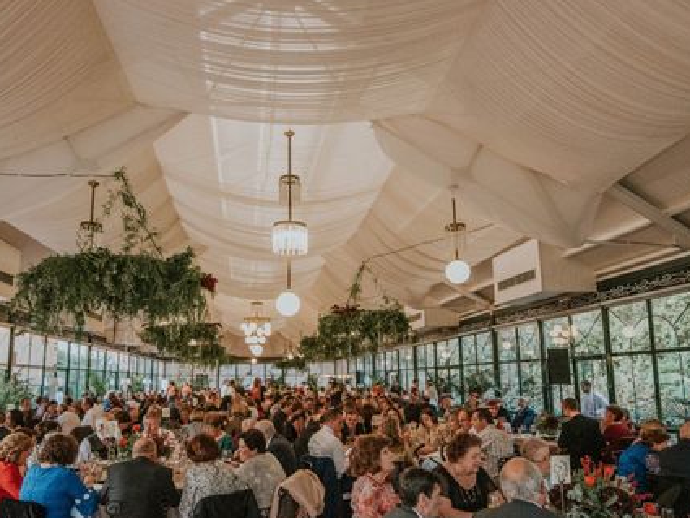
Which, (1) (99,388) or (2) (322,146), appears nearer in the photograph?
(2) (322,146)

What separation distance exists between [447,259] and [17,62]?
7.83 m

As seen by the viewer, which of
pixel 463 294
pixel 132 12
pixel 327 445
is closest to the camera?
pixel 132 12

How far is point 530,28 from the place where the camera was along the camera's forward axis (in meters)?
4.34

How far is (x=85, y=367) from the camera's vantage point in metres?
17.8

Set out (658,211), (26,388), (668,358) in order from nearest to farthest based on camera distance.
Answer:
(658,211)
(668,358)
(26,388)

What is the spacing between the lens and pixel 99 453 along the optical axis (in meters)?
6.15

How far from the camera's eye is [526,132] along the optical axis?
5.40 metres

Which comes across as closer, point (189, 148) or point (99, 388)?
point (189, 148)

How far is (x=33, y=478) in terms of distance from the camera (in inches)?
135

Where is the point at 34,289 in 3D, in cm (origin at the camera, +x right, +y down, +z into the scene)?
(-274, 27, 473)

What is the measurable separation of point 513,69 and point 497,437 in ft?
11.1

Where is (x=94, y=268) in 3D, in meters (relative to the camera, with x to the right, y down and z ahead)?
(-2.19, 0.09, 4.76)

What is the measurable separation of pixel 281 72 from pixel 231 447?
14.5 feet

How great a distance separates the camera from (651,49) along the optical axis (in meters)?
4.14

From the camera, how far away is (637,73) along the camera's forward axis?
435 cm

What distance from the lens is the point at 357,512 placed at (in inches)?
125

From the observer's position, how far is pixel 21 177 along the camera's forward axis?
5.56 metres

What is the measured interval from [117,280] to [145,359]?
23797 mm

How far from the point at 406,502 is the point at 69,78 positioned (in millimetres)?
4429

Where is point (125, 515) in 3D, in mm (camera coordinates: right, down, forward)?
(-1397, 1635, 3375)

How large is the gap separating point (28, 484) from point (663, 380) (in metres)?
8.70

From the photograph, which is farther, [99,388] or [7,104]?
[99,388]
